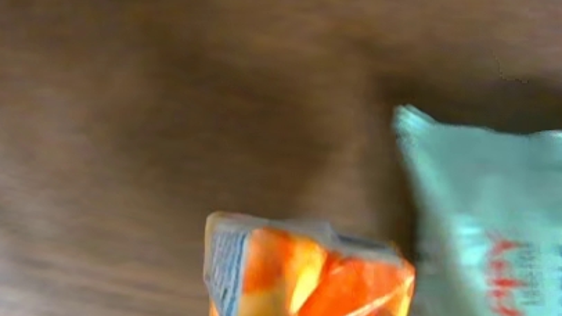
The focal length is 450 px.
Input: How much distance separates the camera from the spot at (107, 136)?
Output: 14.4 cm
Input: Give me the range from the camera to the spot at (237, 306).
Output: 8.5 cm
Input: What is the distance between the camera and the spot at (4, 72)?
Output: 14.2 cm
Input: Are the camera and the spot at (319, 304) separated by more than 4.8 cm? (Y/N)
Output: Y
